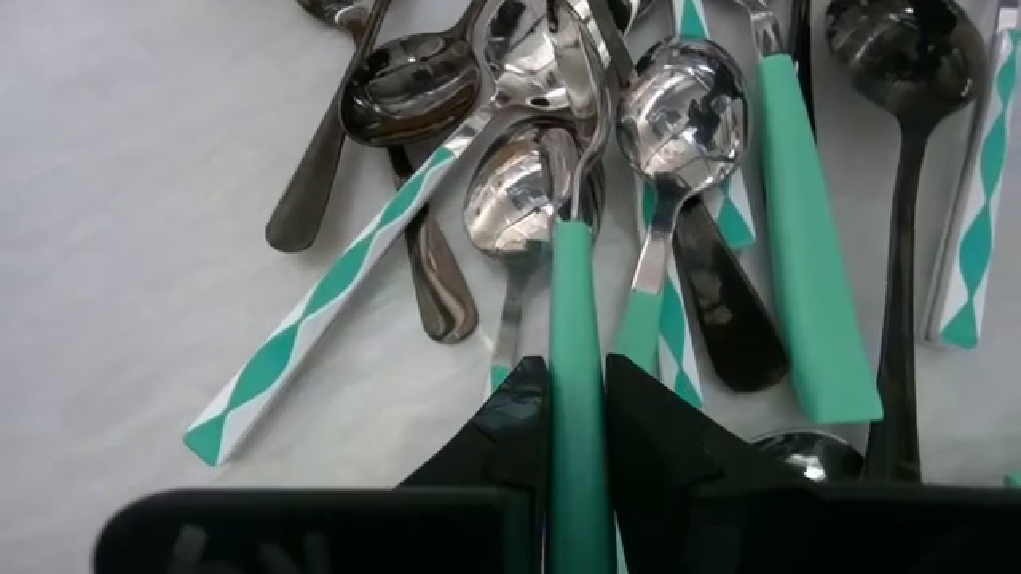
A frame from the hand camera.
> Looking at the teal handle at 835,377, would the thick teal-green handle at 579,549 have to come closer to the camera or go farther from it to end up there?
farther
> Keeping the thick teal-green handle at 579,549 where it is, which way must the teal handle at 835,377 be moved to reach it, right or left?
left
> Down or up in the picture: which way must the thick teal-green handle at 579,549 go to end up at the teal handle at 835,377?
up
